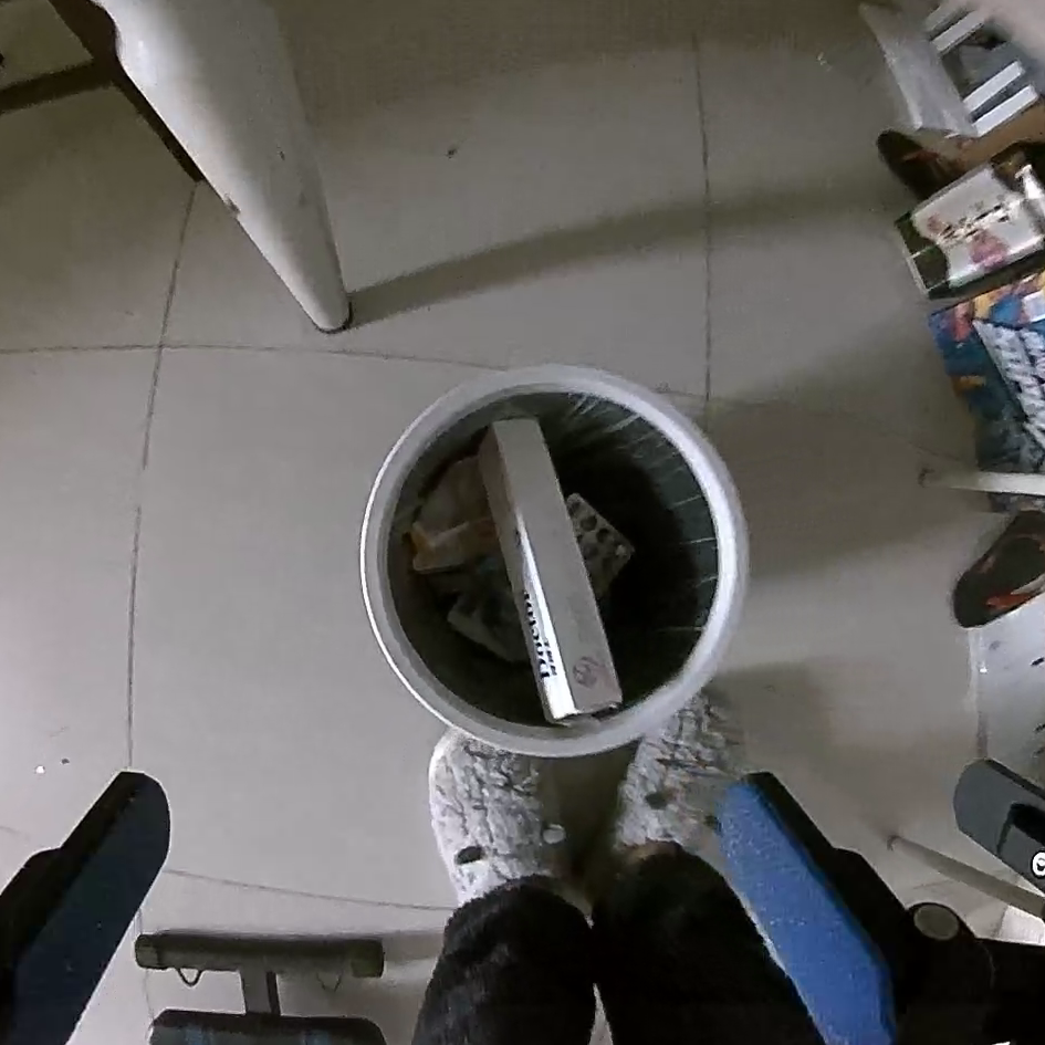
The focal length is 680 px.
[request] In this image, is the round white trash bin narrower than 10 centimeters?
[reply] Nope.
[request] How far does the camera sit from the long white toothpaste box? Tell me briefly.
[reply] Roughly 41.9 centimeters.
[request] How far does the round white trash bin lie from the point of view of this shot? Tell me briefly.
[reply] The depth is 45.6 centimeters.
